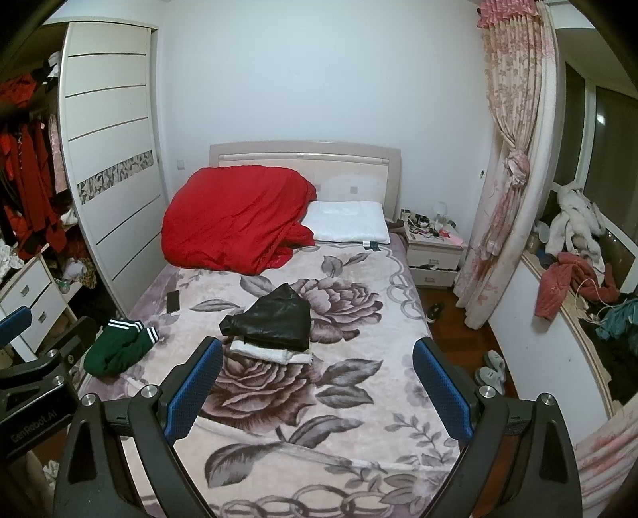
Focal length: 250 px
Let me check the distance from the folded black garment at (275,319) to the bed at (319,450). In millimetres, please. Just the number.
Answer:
534
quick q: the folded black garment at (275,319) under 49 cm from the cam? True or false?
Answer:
false
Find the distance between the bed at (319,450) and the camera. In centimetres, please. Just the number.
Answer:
62.9
